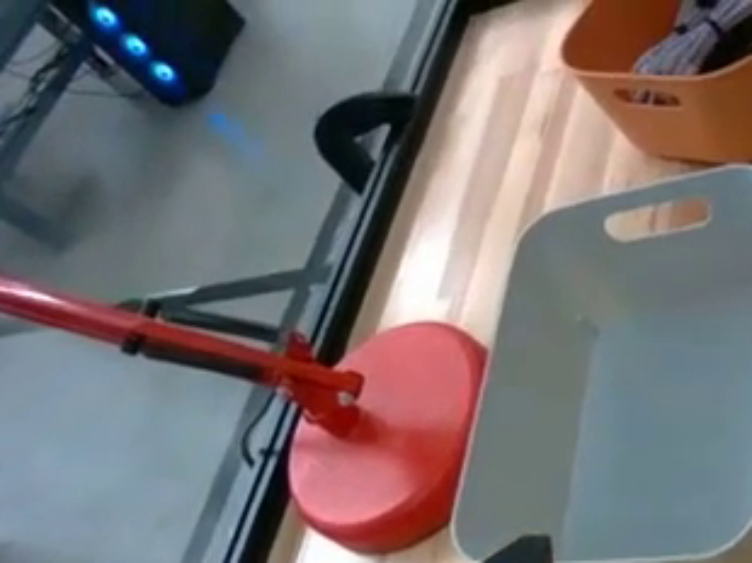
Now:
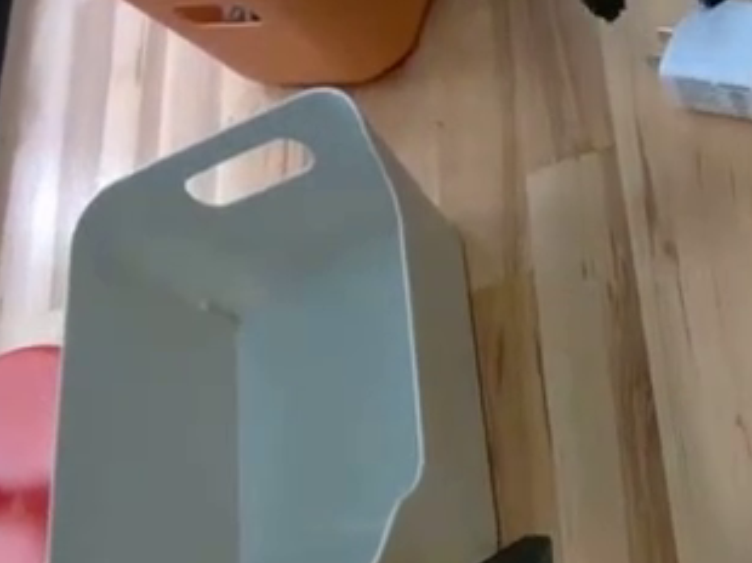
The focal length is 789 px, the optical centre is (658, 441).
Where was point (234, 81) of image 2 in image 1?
[623, 148]
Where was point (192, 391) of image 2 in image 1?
[561, 380]
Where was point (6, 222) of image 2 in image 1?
[415, 227]
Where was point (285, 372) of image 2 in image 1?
[629, 381]
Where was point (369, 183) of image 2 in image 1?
[749, 244]
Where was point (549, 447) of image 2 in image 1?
out of view
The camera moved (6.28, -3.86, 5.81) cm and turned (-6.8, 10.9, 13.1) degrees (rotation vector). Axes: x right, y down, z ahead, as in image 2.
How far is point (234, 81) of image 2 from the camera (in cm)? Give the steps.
Same point in image 1: (623, 148)
Lens distortion: small
Corrected for the turn = (623, 148) rotated by (6.8, -10.9, -13.1) degrees = (381, 59)
Shift in x = 381 - 234 = 147 px
Pixels from centre = 381 - 658 = -277 px
Depth = (focal length · move right - pixels from centre · move ahead) / shift = (789 · 6.28 - (-277) · 5.81) / 147 = (4954.92 - (-1609.37)) / 147 = 6564.29 / 147 = 44.7 cm
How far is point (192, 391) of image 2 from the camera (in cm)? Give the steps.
Same point in image 1: (561, 380)
Lens distortion: small
Corrected for the turn = (561, 380) rotated by (6.8, -10.9, -13.1) degrees = (378, 323)
Shift in x = 378 - 192 = 186 px
Pixels from centre = 378 - 658 = -280 px
Depth = (focal length · move right - pixels from centre · move ahead) / shift = (789 · 6.28 - (-280) · 5.81) / 186 = (4954.92 - (-1626.8)) / 186 = 6581.72 / 186 = 35.4 cm
